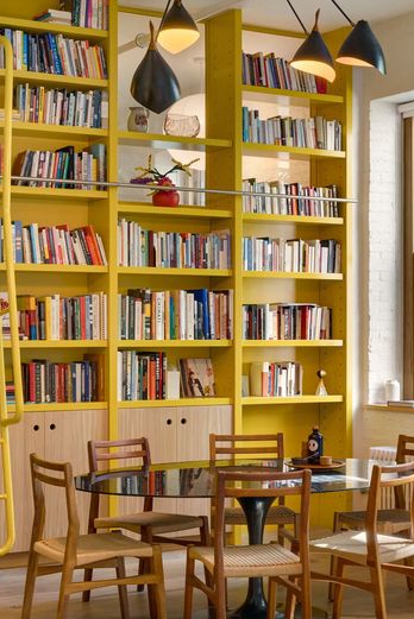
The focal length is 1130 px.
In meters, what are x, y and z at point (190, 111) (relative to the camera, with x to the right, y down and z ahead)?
(-0.11, -1.38, 7.84)

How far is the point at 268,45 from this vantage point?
8.15 m

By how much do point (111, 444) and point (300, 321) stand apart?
2.21m

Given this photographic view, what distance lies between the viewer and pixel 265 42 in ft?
26.7

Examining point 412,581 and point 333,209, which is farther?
point 333,209

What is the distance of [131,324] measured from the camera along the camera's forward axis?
7300 mm

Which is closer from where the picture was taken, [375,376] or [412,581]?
[412,581]

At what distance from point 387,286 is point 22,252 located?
8.82 feet

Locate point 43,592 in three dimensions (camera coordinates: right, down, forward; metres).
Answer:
(-0.90, 1.55, 6.27)

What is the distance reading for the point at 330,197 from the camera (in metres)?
8.03

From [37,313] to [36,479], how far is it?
6.21 ft

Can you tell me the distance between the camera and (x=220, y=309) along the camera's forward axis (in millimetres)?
7592

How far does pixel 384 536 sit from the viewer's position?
5424 millimetres

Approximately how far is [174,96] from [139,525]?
7.23 feet

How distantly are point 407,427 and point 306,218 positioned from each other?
1.60 meters

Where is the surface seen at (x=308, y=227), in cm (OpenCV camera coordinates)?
(76, -61, 837)

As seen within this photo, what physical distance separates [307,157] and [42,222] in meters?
2.10

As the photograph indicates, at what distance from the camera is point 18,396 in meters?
4.38

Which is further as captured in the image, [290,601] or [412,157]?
[412,157]

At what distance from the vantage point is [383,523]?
5.87m

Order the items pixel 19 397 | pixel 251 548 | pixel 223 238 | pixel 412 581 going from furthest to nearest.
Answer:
pixel 223 238 → pixel 412 581 → pixel 251 548 → pixel 19 397

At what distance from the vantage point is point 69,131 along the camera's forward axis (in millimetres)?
7021

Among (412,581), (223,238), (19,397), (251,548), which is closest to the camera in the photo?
(19,397)
